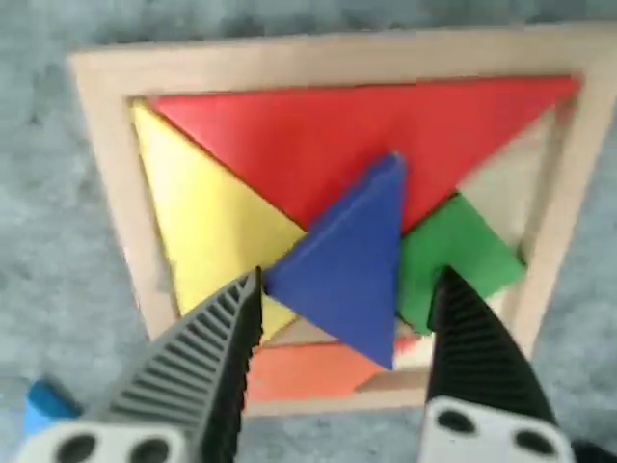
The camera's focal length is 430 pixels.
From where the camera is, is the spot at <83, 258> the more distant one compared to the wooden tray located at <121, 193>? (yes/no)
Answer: Yes.
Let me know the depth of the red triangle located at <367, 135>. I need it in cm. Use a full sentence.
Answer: The z-distance from the camera to the red triangle located at <367, 135> is 10.4 centimeters.
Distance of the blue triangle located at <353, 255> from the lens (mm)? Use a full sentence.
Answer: In camera coordinates, the blue triangle located at <353, 255> has a depth of 111 millimeters.
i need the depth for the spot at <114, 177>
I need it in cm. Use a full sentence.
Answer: Relative to the camera, the spot at <114, 177> sits at a depth of 10.9 centimeters.
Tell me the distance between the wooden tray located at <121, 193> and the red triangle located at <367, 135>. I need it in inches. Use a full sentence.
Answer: Measured in 3D, the distance from the wooden tray located at <121, 193> to the red triangle located at <367, 135> is 2.5 inches.
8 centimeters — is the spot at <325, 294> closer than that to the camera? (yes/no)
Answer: No.
